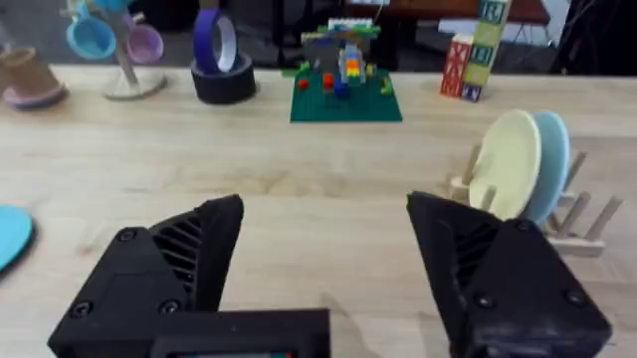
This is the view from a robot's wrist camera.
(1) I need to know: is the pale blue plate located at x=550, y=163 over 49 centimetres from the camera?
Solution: nope
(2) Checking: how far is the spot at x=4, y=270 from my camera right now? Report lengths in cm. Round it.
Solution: 34 centimetres
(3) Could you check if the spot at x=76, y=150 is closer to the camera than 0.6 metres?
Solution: yep
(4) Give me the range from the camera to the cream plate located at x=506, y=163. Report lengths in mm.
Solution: 335 millimetres
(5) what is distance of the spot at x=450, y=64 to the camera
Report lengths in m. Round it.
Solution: 0.54 metres
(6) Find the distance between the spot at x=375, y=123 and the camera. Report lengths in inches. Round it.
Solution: 20 inches
